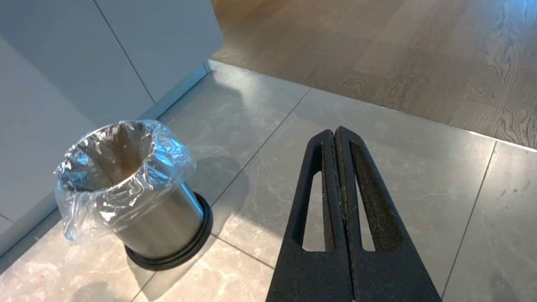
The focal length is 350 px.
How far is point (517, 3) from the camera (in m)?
1.345
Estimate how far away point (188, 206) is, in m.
0.801
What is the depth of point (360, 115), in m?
1.061
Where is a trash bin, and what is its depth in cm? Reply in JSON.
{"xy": [124, 194], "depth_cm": 62.3}
